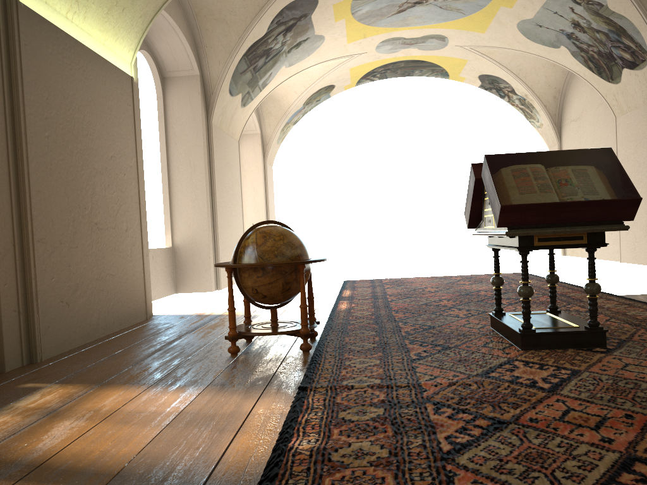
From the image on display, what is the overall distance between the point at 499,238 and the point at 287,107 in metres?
15.9

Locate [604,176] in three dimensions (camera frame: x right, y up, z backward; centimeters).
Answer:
(265, 73, -528)

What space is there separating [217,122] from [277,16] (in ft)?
9.86

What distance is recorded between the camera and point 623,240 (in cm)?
1607

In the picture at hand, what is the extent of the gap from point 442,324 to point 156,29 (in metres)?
9.13

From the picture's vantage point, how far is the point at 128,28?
8727 mm

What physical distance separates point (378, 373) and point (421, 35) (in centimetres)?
1564

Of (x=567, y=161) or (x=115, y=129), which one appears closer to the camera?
(x=567, y=161)

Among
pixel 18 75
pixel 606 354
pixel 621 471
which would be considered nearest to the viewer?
pixel 621 471

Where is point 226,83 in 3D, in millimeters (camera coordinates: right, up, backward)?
(-2408, 4224, -13909)

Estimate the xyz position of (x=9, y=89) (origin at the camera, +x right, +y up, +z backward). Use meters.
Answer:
(-3.39, 1.77, -6.05)

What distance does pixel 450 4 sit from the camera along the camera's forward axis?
50.9 feet

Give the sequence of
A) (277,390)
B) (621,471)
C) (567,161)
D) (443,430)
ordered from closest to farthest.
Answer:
(621,471)
(443,430)
(277,390)
(567,161)

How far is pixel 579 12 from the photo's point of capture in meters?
13.9

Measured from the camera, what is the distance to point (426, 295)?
34.3ft

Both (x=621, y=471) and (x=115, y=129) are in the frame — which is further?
(x=115, y=129)

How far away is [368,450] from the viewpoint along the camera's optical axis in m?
3.14

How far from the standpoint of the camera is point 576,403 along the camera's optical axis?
3.77 meters

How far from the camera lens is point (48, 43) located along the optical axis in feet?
22.0

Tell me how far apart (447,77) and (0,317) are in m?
20.1

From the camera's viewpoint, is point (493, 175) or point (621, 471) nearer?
point (621, 471)

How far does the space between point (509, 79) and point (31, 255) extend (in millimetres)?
18347

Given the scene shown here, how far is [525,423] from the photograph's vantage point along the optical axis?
3.44 m
